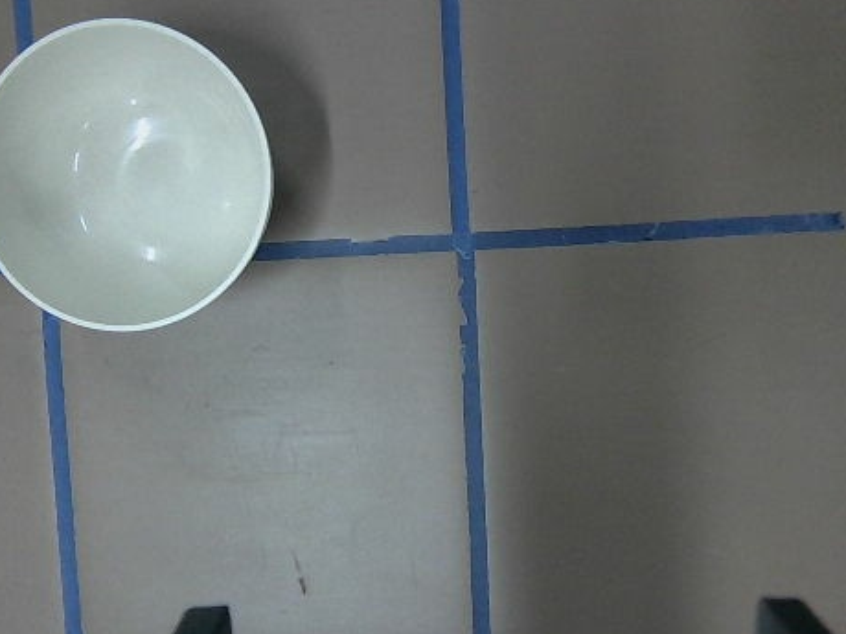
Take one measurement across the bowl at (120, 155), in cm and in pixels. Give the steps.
Actual size ≈ 15.3 cm
Edge pixels: (119, 19), (119, 329)
Size in the image = 329 - 19 = 310 px
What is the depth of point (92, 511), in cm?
49.7
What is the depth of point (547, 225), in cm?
46.7
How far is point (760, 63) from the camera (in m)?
0.453
